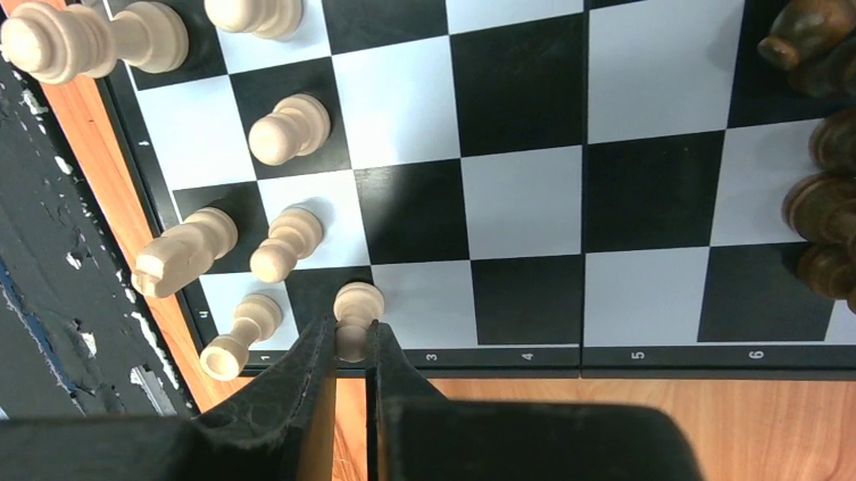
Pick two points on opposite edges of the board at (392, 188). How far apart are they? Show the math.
Actual span ≈ 18.6 cm
Endpoints: (143, 188), (787, 188)
Apparent span = 787 − 143 = 644 px
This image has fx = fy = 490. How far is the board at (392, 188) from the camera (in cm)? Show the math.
Depth = focal length × actual span ÷ apparent span = 490 × 18.6 ÷ 644 = 14.2 cm
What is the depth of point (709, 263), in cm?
13.4
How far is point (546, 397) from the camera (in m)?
0.18
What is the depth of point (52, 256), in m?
0.21
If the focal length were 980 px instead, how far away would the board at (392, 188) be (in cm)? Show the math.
Depth = focal length × actual span ÷ apparent span = 980 × 18.6 ÷ 644 = 28.3 cm
